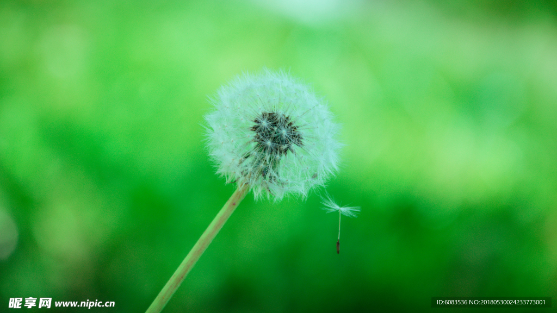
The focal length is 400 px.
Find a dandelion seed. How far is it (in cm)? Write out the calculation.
Location: (341, 212)
Edge pixels: (328, 194), (340, 253)
Span in the image = √((340 - 328)² + (253 - 194)²) = 60 px
Physical span ≈ 1.8 cm
Depth = focal length × physical span / span in the image = 400 × 1.8 / 60 = 12.0 cm
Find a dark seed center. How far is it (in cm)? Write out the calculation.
Location: (275, 135)
Edge pixels: (254, 119), (301, 146)
Span in the image = √((301 - 254)² + (146 - 119)²) = 54 px
Physical span ≈ 1.3 cm
Depth = focal length × physical span / span in the image = 400 × 1.3 / 54 = 9.6 cm
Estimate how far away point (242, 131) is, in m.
0.099
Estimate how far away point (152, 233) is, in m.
0.171
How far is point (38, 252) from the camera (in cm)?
17.0
